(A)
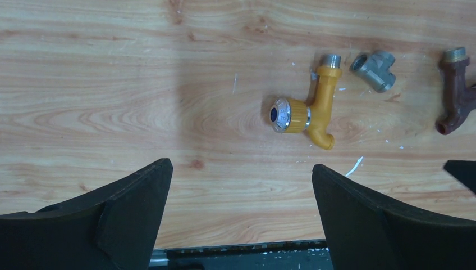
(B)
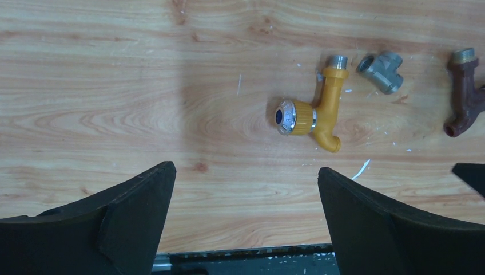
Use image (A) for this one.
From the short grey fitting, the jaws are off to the left as seen in the photo.
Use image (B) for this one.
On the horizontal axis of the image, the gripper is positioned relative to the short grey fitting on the left.
